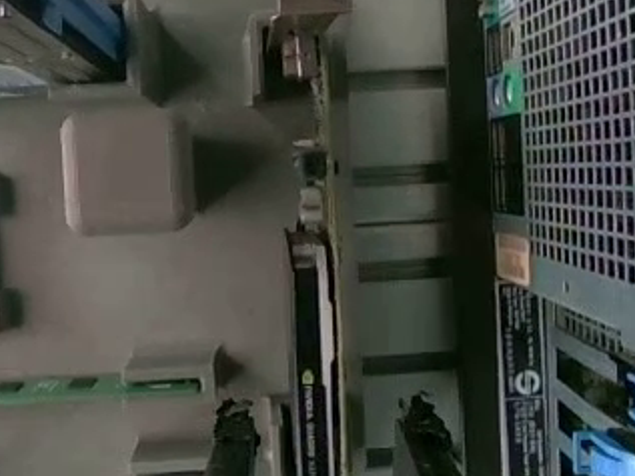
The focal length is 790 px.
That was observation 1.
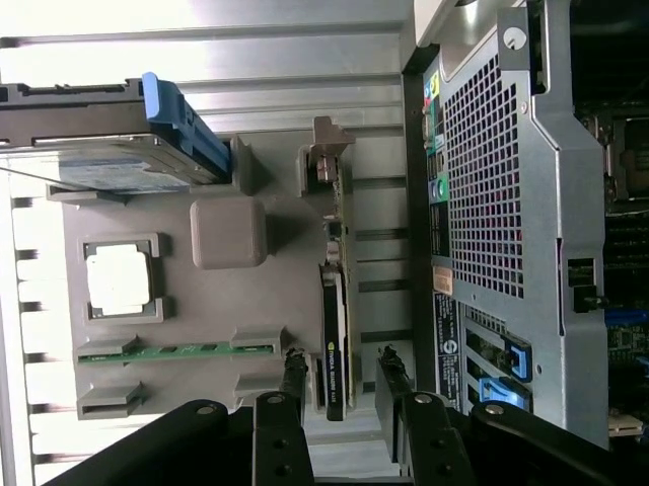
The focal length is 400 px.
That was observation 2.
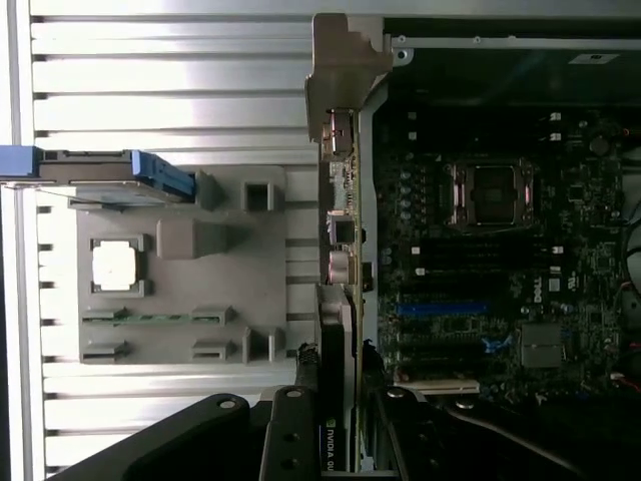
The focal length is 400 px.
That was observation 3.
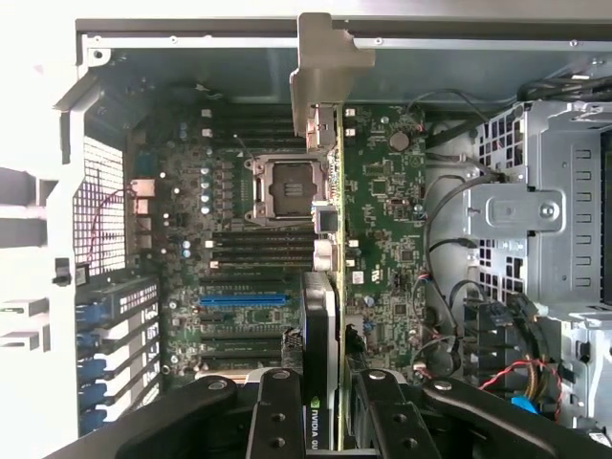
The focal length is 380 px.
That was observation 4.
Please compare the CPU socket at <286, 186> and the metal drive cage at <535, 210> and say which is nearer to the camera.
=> The metal drive cage
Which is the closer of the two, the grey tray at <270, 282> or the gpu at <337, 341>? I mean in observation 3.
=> The gpu
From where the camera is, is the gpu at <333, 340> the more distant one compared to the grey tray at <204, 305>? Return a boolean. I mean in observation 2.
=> False
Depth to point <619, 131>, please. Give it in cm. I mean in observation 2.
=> 28.8 centimeters
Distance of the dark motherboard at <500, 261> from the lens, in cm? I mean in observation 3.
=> 40.9 centimeters
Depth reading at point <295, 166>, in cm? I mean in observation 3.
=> 42.3 centimeters
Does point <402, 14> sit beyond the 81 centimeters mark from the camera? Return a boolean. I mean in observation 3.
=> False
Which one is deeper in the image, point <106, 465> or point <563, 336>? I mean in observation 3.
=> Point <563, 336>
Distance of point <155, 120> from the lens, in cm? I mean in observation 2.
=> 14.4 centimeters
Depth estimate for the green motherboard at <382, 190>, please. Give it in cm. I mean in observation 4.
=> 40.5 centimeters
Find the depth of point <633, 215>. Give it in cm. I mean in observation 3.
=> 39.4 centimeters
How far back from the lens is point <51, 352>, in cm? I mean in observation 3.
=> 42.1 centimeters
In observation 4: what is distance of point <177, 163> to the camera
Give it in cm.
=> 39.7 centimeters
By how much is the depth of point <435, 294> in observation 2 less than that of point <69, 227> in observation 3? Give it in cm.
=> 12.5 centimeters
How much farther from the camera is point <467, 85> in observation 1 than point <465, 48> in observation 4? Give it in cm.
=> 5.1 centimeters
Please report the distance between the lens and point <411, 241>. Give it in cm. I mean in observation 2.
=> 29.4 centimeters
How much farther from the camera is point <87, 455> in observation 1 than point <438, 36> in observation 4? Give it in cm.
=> 6.9 centimeters
